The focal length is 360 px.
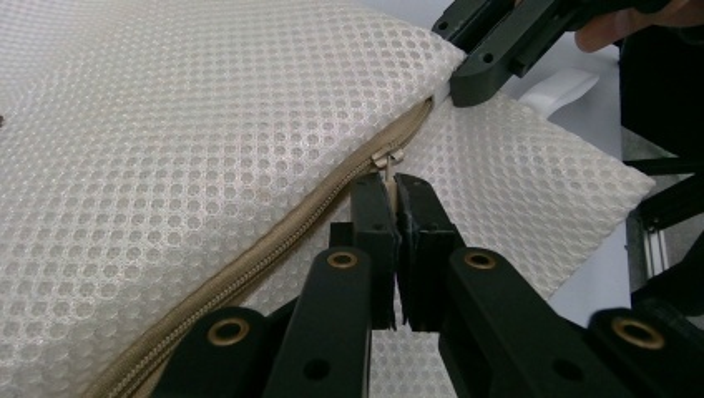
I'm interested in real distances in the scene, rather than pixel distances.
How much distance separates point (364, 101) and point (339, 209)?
0.032 m

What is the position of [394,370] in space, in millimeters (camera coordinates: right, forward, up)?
(13, 107, -51)

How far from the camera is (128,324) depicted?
0.273 feet

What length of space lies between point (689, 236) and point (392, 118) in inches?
60.25

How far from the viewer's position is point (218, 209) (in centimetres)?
8.9

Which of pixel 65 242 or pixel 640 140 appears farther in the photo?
pixel 640 140

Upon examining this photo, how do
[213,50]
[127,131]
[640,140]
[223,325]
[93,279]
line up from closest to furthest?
[223,325], [93,279], [127,131], [213,50], [640,140]

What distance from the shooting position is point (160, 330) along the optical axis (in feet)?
0.279

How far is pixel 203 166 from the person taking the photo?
0.095m

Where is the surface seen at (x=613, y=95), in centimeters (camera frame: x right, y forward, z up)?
(19.0, 26.0, 7.6)

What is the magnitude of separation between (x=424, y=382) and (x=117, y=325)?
0.275 ft

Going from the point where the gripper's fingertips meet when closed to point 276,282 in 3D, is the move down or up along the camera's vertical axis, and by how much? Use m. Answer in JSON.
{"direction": "down", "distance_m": 0.022}

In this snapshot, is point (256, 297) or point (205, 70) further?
point (205, 70)

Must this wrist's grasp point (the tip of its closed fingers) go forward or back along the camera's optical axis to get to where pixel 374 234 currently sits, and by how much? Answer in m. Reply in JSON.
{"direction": "back", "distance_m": 0.035}

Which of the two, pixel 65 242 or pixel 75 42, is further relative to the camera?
pixel 75 42

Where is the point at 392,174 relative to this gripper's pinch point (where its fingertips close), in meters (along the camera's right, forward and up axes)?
(0.003, 0.007, 0.010)

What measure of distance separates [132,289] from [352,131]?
67 mm

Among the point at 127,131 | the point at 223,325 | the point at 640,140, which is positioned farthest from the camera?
the point at 640,140

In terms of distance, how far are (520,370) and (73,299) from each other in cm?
9.2

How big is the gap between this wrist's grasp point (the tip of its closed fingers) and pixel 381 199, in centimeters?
2.1

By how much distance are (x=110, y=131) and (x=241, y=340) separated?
3.51 inches

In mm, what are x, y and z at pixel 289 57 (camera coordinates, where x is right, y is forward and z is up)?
(-21, 119, 47)

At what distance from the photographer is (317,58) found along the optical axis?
117 mm

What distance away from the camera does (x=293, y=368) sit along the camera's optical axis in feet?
0.152

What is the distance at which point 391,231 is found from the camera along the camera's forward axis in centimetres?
7.7

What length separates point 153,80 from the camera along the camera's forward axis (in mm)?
124

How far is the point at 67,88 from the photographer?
0.131 meters
